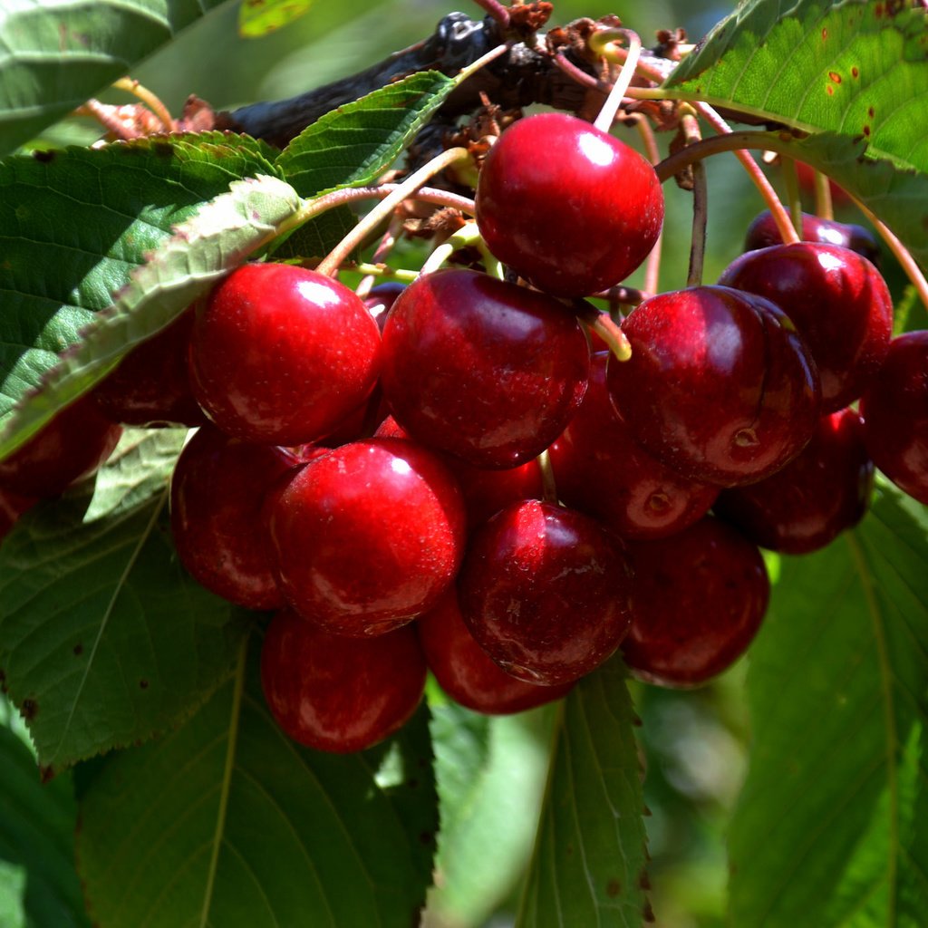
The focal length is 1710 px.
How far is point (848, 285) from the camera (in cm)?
21.2
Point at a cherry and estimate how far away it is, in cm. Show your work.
Location: (717, 385)
Endpoints: (625, 320), (804, 447)
Apparent span = √((804 - 625)² + (447 - 320)²) = 219 px
True span ≈ 2.5 cm
Depth = focal length × true span / apparent span = 1710 × 2.5 / 219 = 19.5 cm
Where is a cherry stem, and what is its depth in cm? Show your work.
Location: (386, 208)
Endpoints: (317, 270), (460, 148)
Apparent span = √((460 - 317)² + (270 - 148)²) = 188 px
True span ≈ 2.2 cm
Depth = focal length × true span / apparent span = 1710 × 2.2 / 188 = 20.0 cm
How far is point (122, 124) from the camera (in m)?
0.257
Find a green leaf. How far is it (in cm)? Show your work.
Location: (362, 136)
Endpoints: (287, 180), (451, 80)
Apparent span = √((451 - 287)² + (180 - 80)²) = 192 px
True span ≈ 2.3 cm
Depth = focal length × true span / apparent span = 1710 × 2.3 / 192 = 20.5 cm
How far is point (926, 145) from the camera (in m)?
0.201
